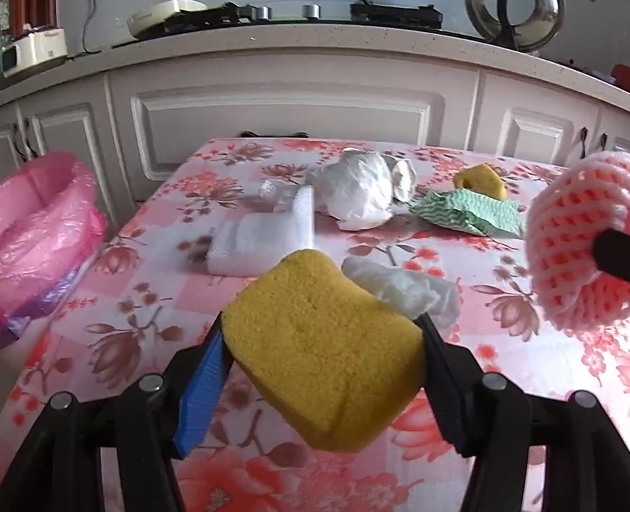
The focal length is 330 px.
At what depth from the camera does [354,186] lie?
30.2cm

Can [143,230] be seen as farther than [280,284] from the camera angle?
Yes

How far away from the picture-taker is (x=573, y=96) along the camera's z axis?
43.8 cm

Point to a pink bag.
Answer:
[9, 247]

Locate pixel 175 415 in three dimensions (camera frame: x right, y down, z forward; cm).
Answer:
(-3.4, 3.9, 7.0)

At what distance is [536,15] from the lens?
537 mm

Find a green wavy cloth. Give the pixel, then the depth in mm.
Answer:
(471,212), 302 mm

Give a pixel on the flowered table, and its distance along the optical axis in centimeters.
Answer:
[379, 500], 14.3 centimeters

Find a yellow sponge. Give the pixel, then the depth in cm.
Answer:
(325,355), 9.8 cm

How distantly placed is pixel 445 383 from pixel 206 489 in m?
0.151

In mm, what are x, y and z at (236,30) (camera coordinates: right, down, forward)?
(-132, -366, 444)

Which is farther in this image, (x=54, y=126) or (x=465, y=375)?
(x=54, y=126)

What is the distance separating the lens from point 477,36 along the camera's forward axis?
32.40 inches

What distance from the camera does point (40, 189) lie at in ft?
1.111

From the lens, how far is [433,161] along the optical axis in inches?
19.07

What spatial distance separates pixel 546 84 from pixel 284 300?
0.632 meters

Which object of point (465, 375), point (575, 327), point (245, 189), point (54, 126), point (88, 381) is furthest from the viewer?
point (54, 126)

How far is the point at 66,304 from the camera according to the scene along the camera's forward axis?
246mm

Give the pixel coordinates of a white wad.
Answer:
[406, 285]

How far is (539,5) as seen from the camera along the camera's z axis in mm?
515

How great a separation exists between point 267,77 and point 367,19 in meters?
0.295

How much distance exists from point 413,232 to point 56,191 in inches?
17.88
